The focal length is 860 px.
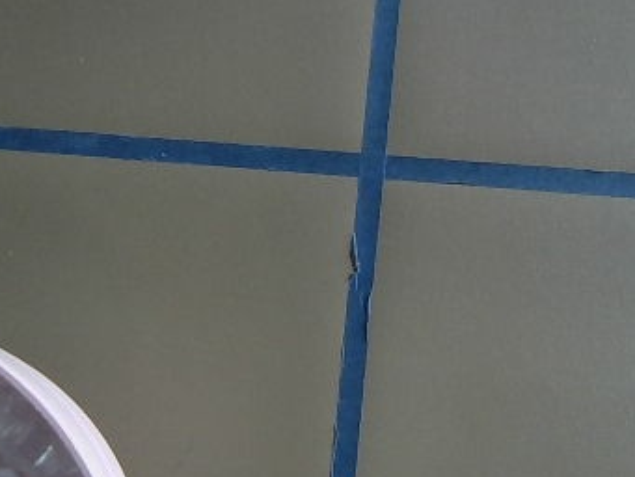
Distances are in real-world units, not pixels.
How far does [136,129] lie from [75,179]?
0.03 meters

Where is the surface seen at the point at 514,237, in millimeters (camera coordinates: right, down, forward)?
(80, 0, 347)

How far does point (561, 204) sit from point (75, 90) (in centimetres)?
20.9

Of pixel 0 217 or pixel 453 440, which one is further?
pixel 0 217

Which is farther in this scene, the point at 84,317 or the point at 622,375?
the point at 84,317

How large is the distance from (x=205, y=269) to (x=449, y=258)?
101 mm

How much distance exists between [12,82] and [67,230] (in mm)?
68

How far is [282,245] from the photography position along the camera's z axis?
0.36 metres

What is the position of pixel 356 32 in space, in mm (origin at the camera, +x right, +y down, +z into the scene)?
(16, -86, 361)

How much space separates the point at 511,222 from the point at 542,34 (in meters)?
0.08

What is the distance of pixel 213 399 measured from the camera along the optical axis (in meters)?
0.36

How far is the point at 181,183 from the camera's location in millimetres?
365

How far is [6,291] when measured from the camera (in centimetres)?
37.1

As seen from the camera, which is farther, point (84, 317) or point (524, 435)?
point (84, 317)

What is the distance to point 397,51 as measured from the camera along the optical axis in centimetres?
35.8

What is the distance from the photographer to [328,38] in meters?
0.36

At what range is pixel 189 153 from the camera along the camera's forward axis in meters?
0.36

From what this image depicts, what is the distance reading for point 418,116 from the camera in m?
0.35

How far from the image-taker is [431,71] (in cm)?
35.6

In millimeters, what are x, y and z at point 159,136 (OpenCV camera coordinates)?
(-67, -43, 368)

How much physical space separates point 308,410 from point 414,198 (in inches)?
3.84
